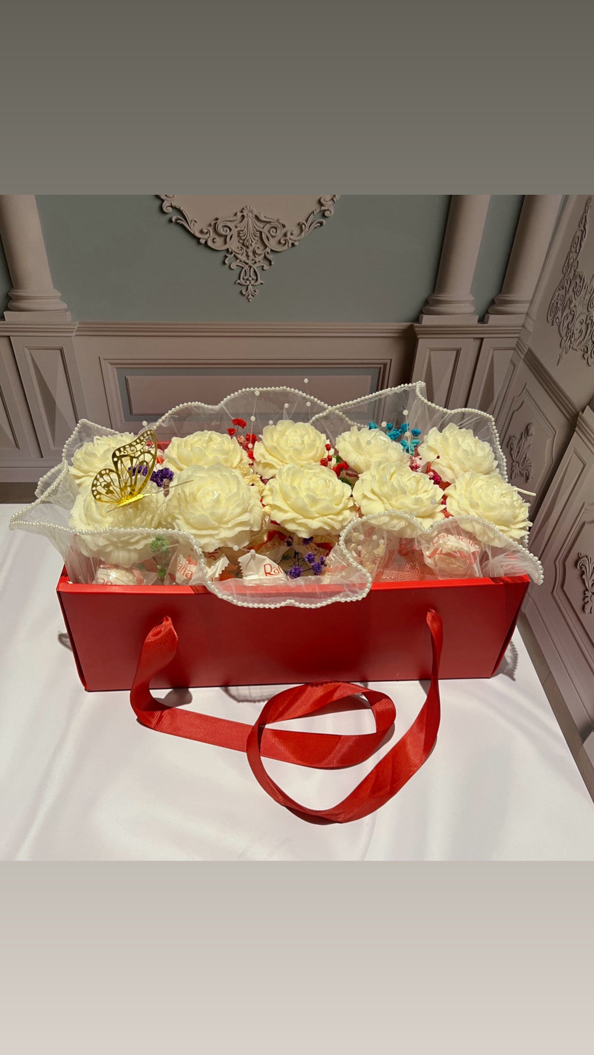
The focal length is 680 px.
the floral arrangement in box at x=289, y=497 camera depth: 474 millimetres.
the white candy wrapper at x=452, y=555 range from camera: 506 millimetres.
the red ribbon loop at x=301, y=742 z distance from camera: 502 millimetres.
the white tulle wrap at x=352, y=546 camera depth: 493 millimetres.
